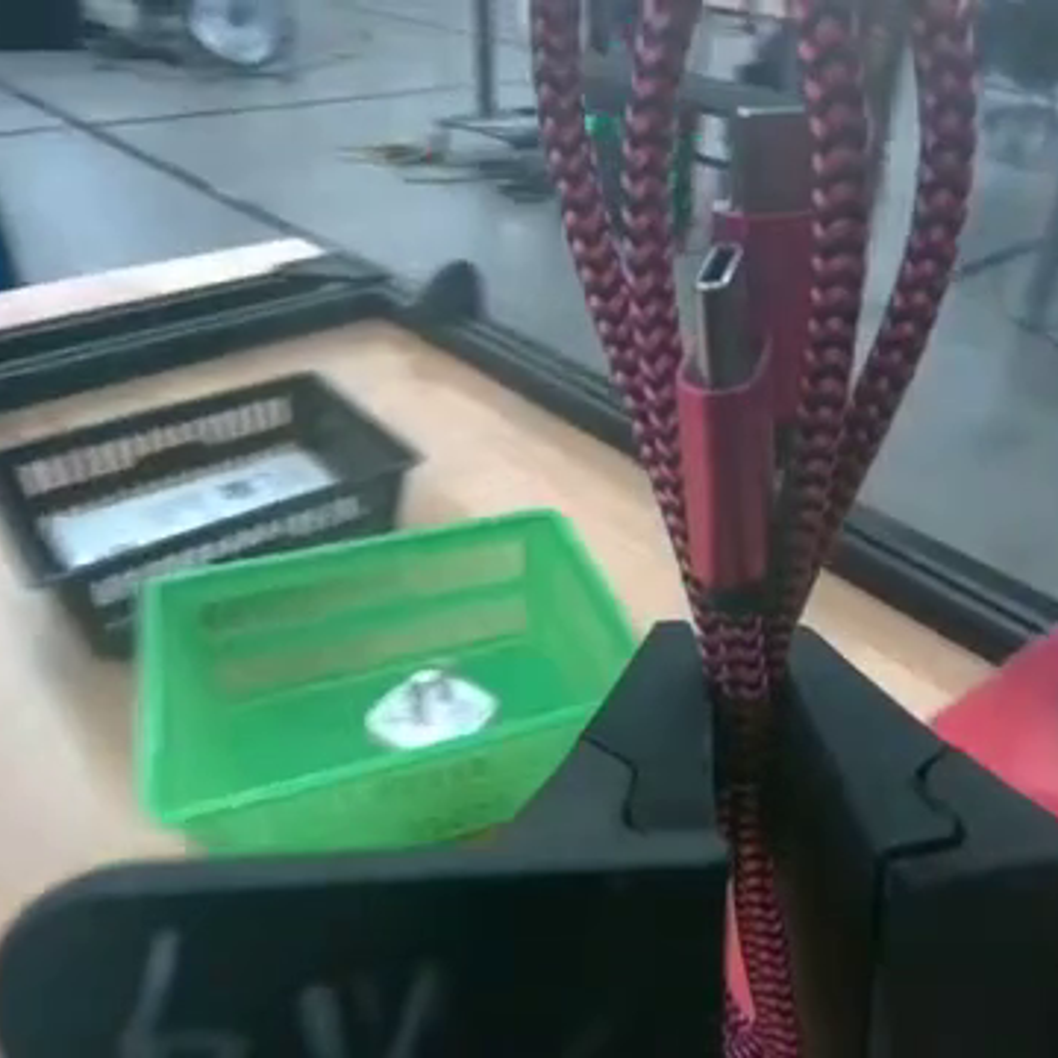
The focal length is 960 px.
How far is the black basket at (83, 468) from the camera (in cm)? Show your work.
Real size ≈ 15.6 cm
Edges: (24, 569), (361, 408)
Apparent size = sqrt((361 - 24)^2 + (569 - 408)^2) = 373 px
Depth = focal length * real size / apparent size = 960 * 15.6 / 373 = 40.2 cm
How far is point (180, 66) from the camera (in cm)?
473.3
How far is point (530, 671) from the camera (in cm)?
38.6
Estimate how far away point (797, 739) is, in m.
0.080
